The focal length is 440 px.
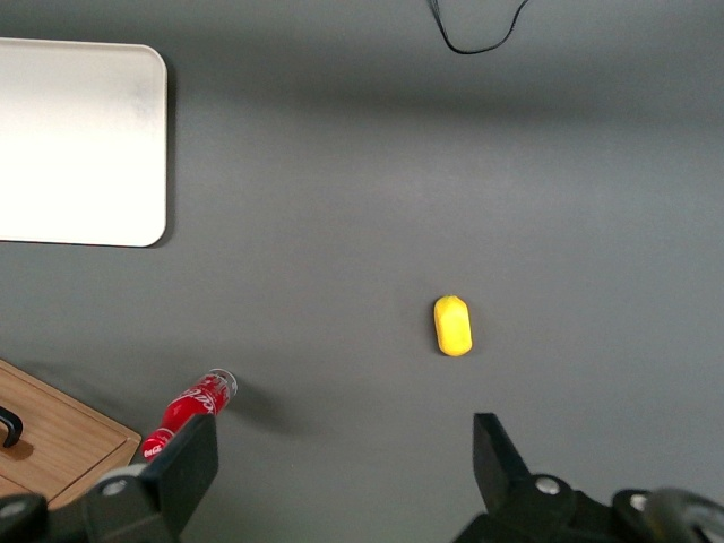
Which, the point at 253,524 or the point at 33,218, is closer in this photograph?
the point at 33,218

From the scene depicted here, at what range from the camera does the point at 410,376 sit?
622mm

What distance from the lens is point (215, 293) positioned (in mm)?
612

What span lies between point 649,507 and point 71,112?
72.9 centimetres

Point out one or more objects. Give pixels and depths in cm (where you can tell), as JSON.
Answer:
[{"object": "tray", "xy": [79, 141], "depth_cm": 59.1}, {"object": "coke bottle", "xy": [192, 407]}]

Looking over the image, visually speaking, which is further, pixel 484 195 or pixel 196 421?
pixel 484 195

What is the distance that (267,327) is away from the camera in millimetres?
617

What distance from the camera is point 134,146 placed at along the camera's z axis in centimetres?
59.1

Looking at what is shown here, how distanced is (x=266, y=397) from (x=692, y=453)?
2.061ft

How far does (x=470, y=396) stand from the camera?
2.051ft

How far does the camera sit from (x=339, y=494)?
642 millimetres

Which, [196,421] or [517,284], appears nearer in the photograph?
[196,421]

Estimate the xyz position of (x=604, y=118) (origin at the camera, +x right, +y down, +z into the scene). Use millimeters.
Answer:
(322, -209, 586)

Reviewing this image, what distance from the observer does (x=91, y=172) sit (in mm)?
595

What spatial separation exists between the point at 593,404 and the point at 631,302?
0.16 m

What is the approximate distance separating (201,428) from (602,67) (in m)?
0.66

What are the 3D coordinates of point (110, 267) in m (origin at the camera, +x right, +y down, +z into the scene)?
(-0.362, -0.006, 0.610)

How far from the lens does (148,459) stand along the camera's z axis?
44.0cm
